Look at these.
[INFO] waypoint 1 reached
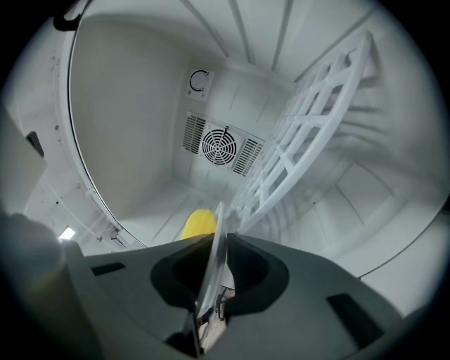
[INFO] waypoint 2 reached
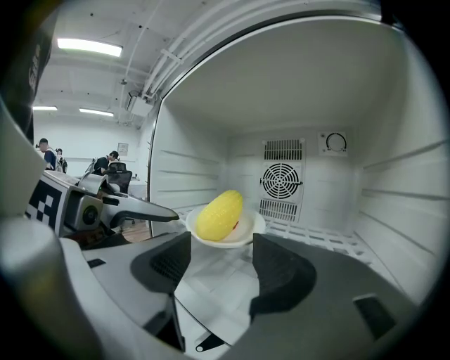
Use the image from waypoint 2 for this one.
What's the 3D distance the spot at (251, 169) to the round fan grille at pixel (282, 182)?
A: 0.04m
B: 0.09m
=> B
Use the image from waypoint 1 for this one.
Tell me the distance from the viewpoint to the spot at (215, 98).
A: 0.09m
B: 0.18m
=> B
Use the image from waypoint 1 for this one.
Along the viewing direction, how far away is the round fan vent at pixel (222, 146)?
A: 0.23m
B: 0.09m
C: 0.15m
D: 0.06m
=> A
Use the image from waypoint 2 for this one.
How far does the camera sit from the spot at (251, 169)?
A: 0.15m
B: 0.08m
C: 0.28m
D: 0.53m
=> C
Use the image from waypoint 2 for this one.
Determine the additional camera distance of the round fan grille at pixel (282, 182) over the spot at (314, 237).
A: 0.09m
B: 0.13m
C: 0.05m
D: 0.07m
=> A
